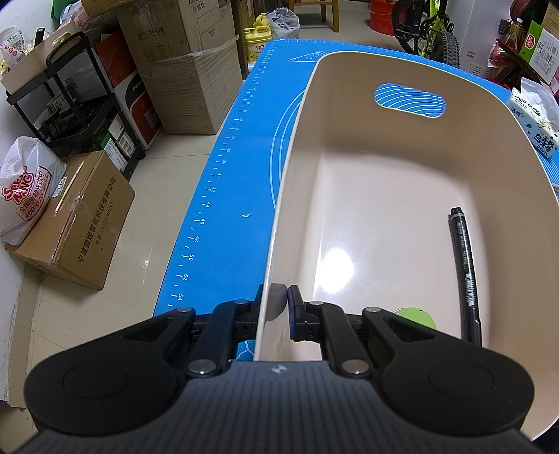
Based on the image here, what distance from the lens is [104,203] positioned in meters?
0.687

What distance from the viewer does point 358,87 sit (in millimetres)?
223

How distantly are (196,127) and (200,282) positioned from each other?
2.946 ft

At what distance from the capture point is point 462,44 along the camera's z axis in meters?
0.873

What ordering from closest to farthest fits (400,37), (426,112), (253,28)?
(426,112)
(400,37)
(253,28)

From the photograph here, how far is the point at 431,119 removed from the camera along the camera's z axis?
0.756 ft

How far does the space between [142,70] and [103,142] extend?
0.955ft

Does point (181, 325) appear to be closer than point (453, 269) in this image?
Yes

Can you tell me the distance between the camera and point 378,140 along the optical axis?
27.0cm

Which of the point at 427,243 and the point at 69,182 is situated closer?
the point at 427,243

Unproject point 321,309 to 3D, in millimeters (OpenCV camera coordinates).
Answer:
(15, 31, 96)

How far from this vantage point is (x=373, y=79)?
213mm

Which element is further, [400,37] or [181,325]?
[400,37]

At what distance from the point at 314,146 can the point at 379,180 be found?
0.085 m

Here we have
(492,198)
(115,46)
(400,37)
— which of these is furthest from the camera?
(400,37)

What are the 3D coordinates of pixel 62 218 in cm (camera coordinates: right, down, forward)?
(-62.3, -3.1, 55.3)

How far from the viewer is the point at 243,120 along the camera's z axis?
1.061ft

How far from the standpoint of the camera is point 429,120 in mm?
232

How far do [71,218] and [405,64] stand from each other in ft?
2.620

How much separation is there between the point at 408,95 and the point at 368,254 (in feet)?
0.981

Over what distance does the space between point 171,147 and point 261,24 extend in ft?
3.076

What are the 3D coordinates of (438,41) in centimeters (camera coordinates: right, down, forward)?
(46.4, -55.3, 50.9)

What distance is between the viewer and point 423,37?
0.651 metres
